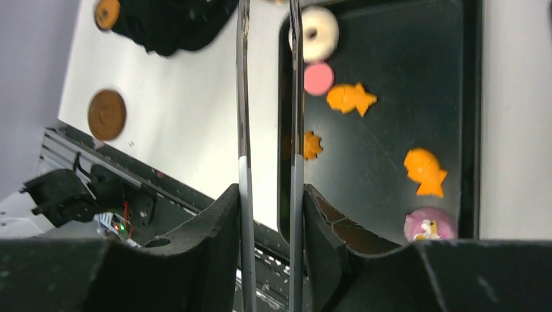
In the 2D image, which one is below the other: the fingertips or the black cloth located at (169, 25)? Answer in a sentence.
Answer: The fingertips appear below the black cloth located at (169, 25) in the 2D image.
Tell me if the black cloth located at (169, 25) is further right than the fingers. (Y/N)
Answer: N
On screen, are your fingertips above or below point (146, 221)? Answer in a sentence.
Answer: The fingertips appear above point (146, 221) in the image.
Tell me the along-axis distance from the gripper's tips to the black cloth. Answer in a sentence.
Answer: To be level with the black cloth, the gripper must still advance 365 millimeters.
